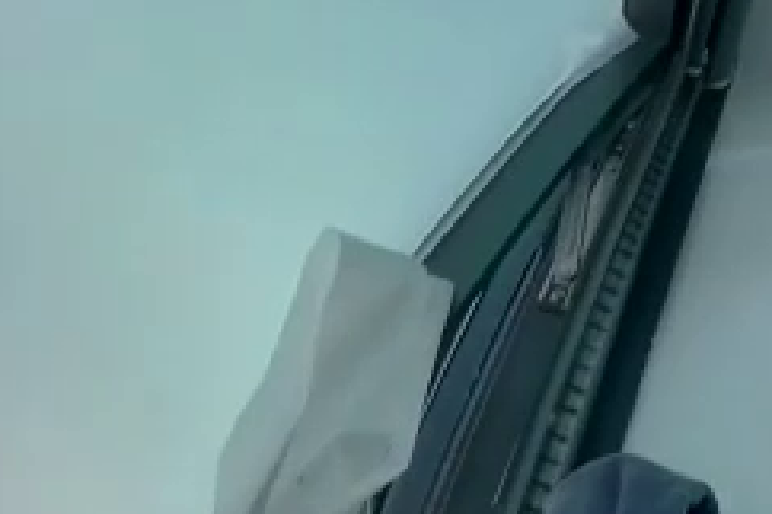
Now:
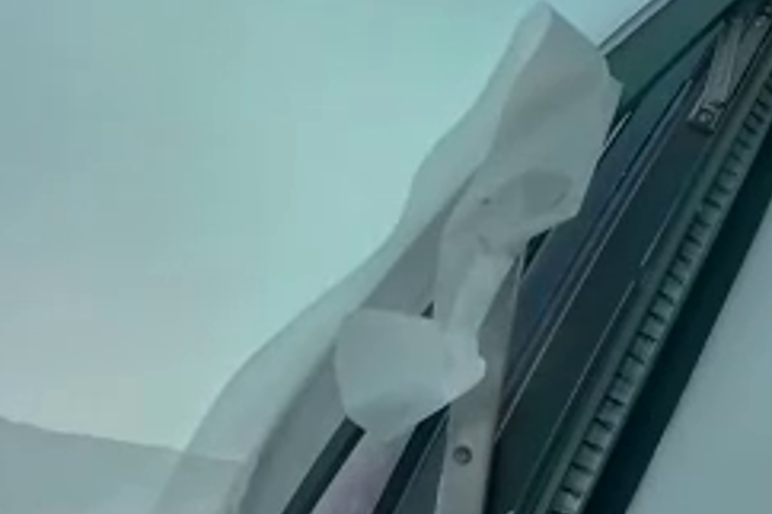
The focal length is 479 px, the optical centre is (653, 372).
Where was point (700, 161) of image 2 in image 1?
[555, 346]
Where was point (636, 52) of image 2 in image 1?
[469, 237]
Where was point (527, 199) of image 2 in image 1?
[349, 464]
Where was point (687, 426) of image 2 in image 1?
out of view
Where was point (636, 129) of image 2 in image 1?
[485, 318]
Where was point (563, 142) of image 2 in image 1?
[380, 385]
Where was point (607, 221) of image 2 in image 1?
[460, 443]
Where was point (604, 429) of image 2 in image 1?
out of view
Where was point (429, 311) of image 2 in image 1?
out of view
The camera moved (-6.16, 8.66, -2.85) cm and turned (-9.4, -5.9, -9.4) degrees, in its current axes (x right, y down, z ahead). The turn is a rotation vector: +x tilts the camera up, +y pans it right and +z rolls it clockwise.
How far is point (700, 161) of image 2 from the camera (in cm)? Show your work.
Same point in image 1: (555, 346)
Lens distortion: too large to triangulate
Estimated depth: about 33.8 cm
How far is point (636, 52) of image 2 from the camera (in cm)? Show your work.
Same point in image 1: (469, 237)
Lens distortion: too large to triangulate
Estimated depth: about 33.4 cm
